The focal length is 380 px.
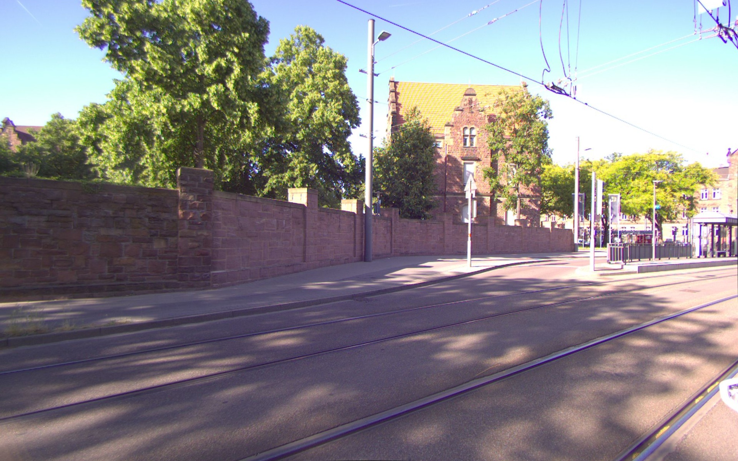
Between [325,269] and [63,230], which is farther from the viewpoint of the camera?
[325,269]

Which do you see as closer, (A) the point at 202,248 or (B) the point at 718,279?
(A) the point at 202,248

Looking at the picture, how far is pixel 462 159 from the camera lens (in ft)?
143

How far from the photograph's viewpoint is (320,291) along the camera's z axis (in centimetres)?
902

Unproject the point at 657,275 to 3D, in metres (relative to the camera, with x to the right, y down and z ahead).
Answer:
(11.03, 1.58, 14.64)

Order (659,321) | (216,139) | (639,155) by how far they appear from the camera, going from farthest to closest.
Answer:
(639,155) → (216,139) → (659,321)

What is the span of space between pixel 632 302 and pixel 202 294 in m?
9.48

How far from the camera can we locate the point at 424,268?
14.4 metres

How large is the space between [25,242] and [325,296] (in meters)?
5.91

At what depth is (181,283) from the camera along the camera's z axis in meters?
8.77

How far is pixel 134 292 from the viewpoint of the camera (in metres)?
8.21

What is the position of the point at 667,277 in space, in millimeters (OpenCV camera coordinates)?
(10912, 1556, 13956)

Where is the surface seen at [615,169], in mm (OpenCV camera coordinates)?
(32617, -8190, 50550)

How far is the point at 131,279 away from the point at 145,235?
0.97m

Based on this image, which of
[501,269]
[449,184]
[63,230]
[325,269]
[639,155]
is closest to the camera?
[63,230]

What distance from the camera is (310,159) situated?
32.5m

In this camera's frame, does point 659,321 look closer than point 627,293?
Yes

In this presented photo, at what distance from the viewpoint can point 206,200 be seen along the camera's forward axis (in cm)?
905

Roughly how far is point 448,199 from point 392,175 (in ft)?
61.3

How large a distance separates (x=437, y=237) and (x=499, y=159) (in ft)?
80.3

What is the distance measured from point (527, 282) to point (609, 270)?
6.50m

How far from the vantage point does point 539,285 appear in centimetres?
1154

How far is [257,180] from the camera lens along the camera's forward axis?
117 feet
